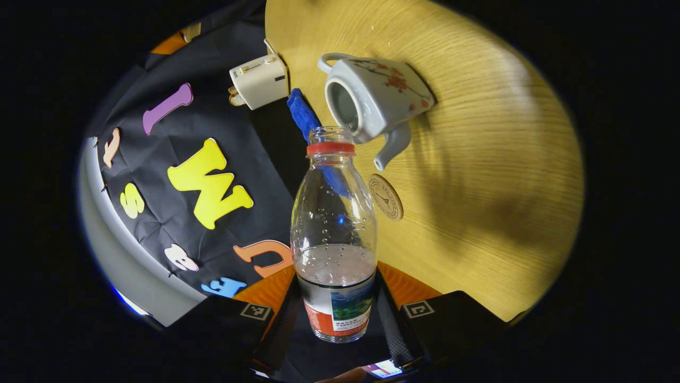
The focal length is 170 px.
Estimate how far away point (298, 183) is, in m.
0.623
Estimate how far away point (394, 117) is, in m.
0.079
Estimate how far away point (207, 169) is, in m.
0.514
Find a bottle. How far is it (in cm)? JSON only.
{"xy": [333, 227], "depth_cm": 8.9}
